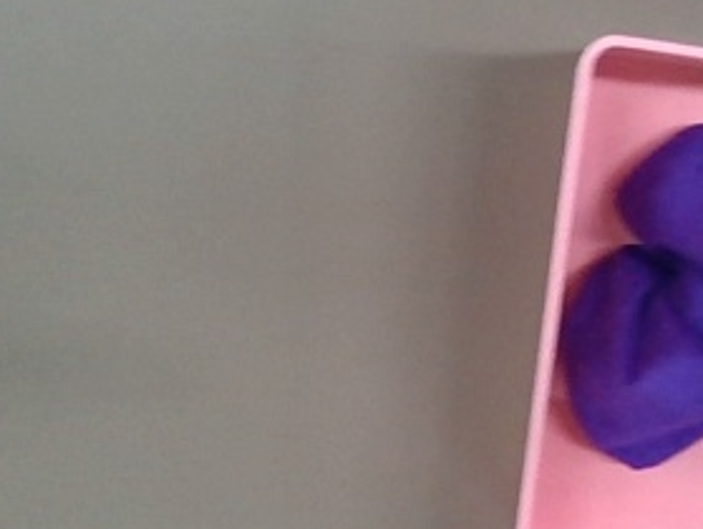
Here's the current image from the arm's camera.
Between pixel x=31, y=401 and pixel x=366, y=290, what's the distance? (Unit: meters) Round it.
~0.21 m.
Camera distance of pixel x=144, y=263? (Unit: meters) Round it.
~0.57 m.
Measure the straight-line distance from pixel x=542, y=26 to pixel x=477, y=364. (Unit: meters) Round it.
~0.19 m.
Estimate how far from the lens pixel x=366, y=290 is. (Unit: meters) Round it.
~0.55 m.
